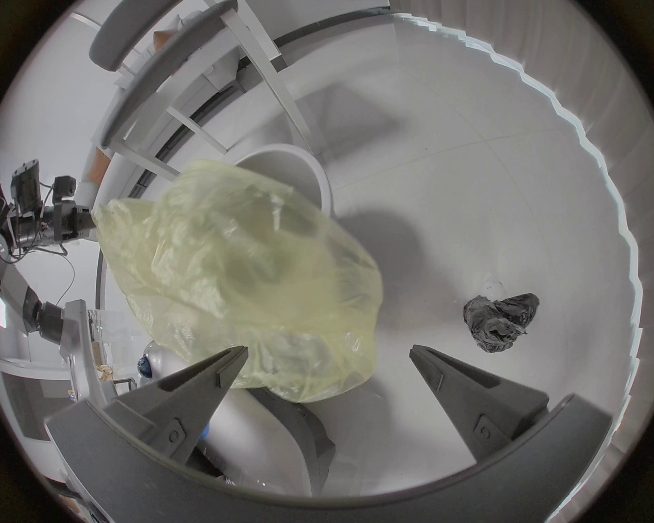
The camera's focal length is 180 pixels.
the point at (243, 128) further from lens than the point at (408, 370)
(yes/no)
Yes.
Would the point at (326, 188) be more than 15 inches from the camera in this shot? (yes/no)
No.
How far from the camera would you say the point at (380, 164) is (inches)? Reply in plain English.
Maybe 15.8 inches.
How far from the camera would you say the point at (348, 403) is (inches)? Reply in plain English.
Close to 13.2 inches.
The point at (400, 403) is less than 30 inches from camera, true? (yes/no)
Yes.
